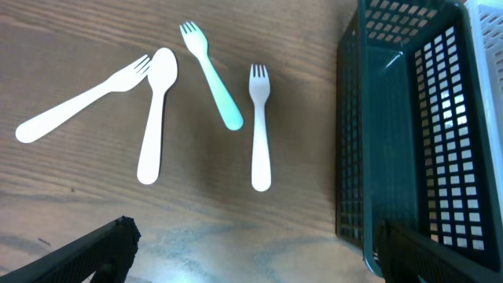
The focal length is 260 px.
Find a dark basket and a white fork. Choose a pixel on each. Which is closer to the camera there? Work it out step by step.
Dark basket: at (416, 176), depth ≈ 31.2 cm
White fork: at (34, 129), depth ≈ 27.6 cm
Comparison: 27.6 < 31.2
Closer to the camera: white fork
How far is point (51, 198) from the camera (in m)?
0.262
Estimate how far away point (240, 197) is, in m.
0.285
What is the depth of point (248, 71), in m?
0.326
